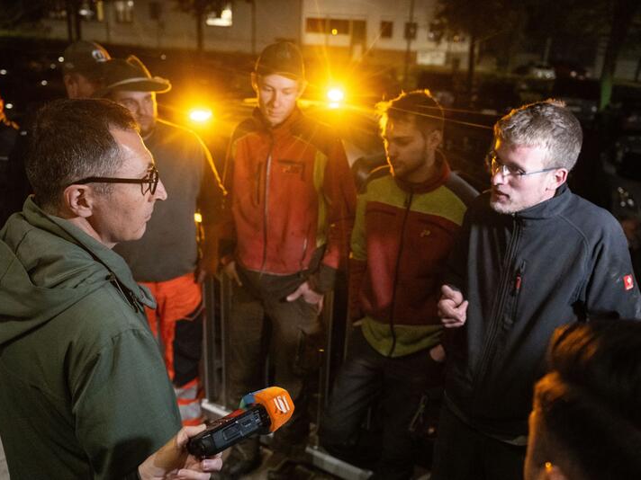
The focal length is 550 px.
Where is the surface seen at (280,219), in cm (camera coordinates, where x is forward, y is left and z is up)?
(355, 26, 13)

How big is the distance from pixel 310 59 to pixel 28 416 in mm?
35201

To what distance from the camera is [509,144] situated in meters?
2.49

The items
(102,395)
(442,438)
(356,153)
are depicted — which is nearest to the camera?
(102,395)

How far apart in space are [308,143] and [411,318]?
128 centimetres

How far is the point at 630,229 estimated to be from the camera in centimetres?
311

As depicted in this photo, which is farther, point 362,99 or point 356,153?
point 362,99

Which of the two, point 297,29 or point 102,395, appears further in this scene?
point 297,29

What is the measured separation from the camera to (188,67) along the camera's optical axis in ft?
79.8

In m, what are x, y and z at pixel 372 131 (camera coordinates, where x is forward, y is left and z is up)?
(9.05, -0.85, 1.78)

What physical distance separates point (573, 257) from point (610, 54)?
1881cm

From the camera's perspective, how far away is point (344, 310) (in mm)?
4460

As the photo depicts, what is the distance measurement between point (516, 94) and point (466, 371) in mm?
21796

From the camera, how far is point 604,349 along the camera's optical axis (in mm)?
1069

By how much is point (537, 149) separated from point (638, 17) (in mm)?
21066

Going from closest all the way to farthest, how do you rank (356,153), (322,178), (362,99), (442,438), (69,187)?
(69,187)
(442,438)
(322,178)
(356,153)
(362,99)

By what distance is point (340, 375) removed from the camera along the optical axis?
133 inches

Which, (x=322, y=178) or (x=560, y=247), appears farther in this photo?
(x=322, y=178)

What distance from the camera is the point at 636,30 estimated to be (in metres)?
24.0

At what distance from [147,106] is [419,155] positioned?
182 centimetres

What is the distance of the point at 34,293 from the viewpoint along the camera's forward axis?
4.85ft

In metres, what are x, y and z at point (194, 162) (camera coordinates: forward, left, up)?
(3.65, 0.85, 0.52)

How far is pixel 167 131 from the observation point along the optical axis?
3.63 metres
